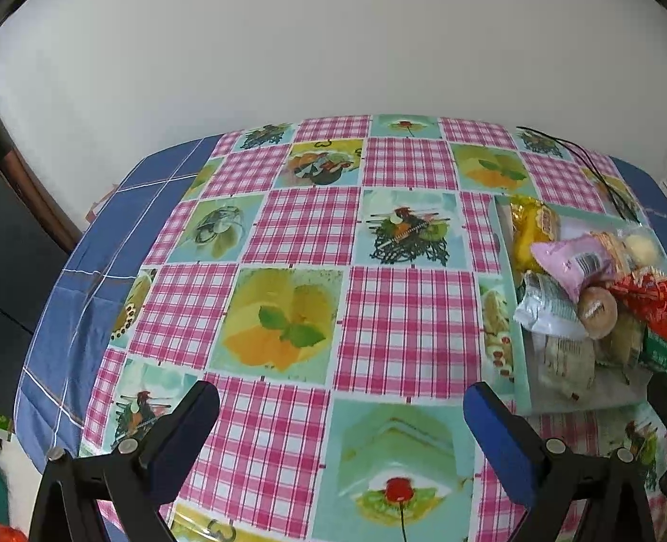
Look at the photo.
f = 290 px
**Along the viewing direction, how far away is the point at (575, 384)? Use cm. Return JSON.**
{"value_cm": 16.6}

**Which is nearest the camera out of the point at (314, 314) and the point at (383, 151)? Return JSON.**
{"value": "point at (314, 314)"}

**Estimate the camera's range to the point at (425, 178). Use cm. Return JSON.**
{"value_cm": 35.3}

